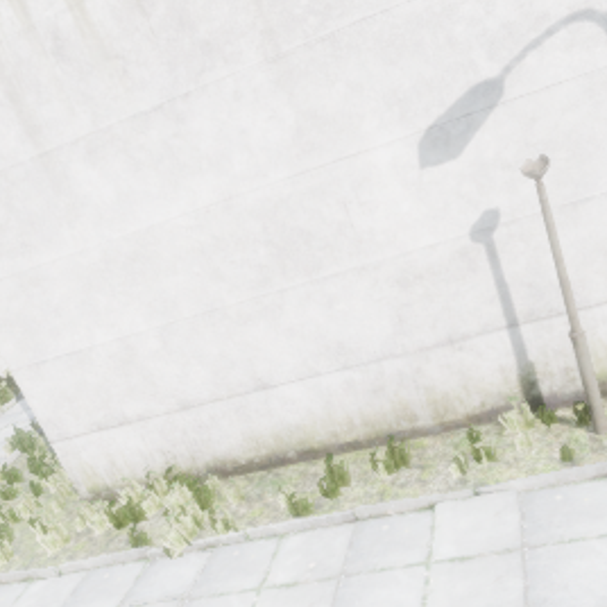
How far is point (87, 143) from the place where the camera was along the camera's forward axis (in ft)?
32.1

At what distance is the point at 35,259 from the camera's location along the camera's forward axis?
10.6 metres

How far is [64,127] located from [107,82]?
881 mm

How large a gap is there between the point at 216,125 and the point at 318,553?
17.6 feet

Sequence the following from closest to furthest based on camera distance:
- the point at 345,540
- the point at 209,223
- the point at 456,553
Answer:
the point at 456,553, the point at 345,540, the point at 209,223

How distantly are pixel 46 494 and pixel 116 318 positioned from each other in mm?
4688

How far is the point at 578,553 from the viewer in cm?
668

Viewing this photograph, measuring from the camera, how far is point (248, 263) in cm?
980

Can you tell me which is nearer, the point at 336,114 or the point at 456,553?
the point at 456,553

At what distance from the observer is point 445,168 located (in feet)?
28.8

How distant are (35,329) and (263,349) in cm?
355

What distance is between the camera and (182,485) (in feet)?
36.1

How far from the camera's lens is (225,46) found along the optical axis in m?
8.94

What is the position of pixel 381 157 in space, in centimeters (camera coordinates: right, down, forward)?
(96, -172, 892)

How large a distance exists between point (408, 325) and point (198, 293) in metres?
2.93

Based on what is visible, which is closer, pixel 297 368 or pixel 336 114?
pixel 336 114

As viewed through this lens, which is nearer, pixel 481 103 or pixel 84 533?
pixel 481 103

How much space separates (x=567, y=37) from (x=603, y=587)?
5698 mm

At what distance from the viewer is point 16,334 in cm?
1110

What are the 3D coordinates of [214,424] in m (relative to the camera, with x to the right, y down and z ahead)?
(-1.33, 1.86, 10.81)

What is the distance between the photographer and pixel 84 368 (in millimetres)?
11017

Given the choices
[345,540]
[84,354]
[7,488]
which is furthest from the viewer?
[7,488]

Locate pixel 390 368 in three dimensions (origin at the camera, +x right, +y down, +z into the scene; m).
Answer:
(1.20, 0.92, 9.81)
